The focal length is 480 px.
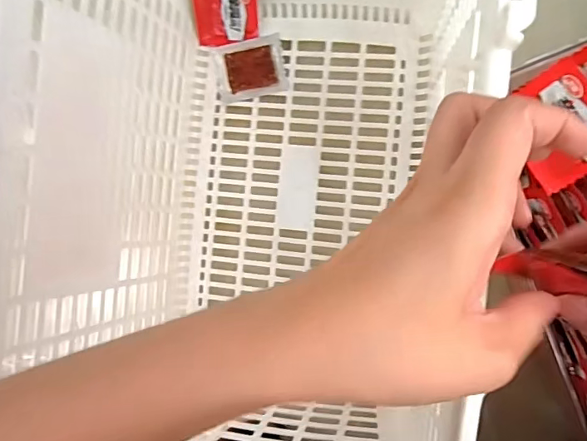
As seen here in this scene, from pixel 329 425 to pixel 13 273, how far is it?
0.253 m

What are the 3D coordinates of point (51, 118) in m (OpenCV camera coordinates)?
(-0.167, -0.071, 0.343)

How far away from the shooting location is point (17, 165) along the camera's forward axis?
321 mm

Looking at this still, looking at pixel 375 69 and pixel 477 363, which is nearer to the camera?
pixel 477 363

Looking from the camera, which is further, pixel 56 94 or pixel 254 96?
pixel 254 96

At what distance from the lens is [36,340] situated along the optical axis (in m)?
0.350

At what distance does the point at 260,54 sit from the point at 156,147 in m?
0.139

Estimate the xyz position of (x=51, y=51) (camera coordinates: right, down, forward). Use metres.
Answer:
(-0.164, -0.115, 0.338)

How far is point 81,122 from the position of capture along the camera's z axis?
1.216 ft

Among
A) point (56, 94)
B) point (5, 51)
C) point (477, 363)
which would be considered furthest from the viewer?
point (56, 94)

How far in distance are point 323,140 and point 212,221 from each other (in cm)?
14.1

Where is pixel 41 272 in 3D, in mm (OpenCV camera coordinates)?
(-177, 37, 349)

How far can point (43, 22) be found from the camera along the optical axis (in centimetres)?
33.0

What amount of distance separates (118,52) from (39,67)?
0.258 ft

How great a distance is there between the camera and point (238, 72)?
48.3cm

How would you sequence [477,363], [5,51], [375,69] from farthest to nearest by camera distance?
[375,69] > [5,51] > [477,363]

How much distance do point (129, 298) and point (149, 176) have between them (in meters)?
0.111

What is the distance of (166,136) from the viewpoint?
1.537ft

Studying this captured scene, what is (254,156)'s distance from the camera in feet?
1.599

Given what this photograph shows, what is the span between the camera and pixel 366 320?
0.482 ft

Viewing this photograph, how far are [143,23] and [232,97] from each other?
0.356 feet

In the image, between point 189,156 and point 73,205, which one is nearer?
point 73,205

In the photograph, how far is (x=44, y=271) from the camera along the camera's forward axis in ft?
1.155
